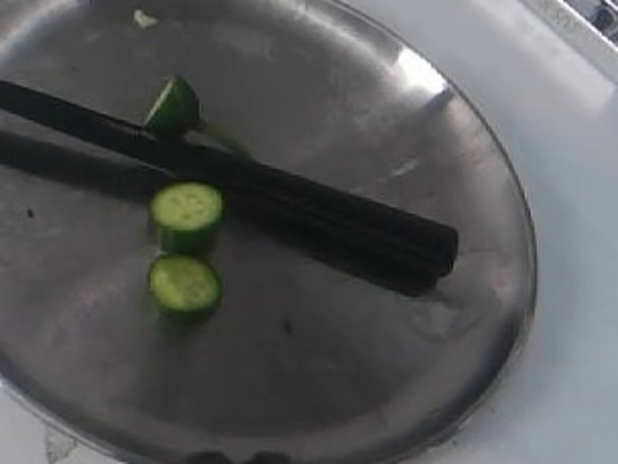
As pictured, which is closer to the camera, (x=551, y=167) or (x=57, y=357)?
(x=57, y=357)

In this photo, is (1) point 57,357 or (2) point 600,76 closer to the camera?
(1) point 57,357

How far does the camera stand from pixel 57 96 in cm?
42.2

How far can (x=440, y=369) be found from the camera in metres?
0.40

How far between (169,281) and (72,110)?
8.5cm

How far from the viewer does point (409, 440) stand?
37.7cm

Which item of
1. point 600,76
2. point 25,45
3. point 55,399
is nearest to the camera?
point 55,399

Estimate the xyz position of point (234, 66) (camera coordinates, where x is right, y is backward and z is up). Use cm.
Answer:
(-3.5, -47.2, 7.8)

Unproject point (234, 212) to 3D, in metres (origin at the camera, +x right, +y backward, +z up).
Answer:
(-0.031, -0.421, 0.008)

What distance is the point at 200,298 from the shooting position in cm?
38.3

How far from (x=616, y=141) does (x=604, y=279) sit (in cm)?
9.8

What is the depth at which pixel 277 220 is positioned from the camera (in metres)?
0.42

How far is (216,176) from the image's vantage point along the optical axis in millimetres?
412

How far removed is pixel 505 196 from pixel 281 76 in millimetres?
117

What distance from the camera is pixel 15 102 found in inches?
15.85

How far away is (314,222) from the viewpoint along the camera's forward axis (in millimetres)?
423

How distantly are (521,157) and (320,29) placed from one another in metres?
0.12

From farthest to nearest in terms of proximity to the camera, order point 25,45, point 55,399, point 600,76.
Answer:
point 600,76 → point 25,45 → point 55,399

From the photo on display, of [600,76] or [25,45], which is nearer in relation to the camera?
[25,45]

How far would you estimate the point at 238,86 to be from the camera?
0.46 m

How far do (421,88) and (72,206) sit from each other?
0.18 m

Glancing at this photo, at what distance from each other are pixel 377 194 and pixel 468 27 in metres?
0.16

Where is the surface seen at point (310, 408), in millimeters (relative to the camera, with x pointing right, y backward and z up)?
(0, -380, -67)
